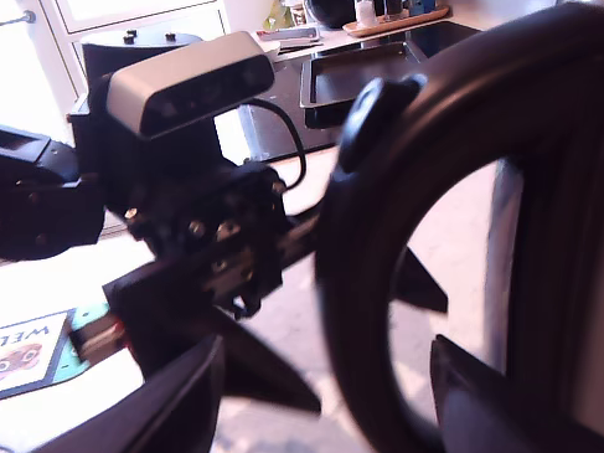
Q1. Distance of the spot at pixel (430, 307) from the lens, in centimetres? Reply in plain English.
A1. Looking through the camera, the spot at pixel (430, 307) is about 24.6 cm away.

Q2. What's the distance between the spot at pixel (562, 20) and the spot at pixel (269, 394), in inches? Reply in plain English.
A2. Going straight from the spot at pixel (562, 20) to the spot at pixel (269, 394) covers 6.3 in.

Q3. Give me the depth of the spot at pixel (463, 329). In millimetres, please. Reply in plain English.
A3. The z-distance from the camera to the spot at pixel (463, 329) is 397 mm.

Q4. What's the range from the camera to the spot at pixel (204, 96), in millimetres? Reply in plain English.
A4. The estimated depth of the spot at pixel (204, 96) from the camera is 253 mm.

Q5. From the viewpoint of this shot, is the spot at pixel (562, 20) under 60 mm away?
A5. No.

